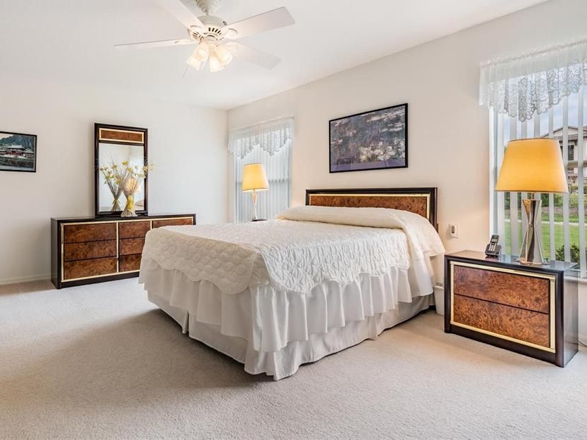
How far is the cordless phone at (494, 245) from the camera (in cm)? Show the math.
Edges: (493, 234), (493, 257)
Physical size across the line of sight ~ 17.2 cm
Apparent size = 257 - 234 = 23 px
Focal length ~ 350 px
Depth = focal length * physical size / apparent size = 350 * 17.2 / 23 = 261.7 cm
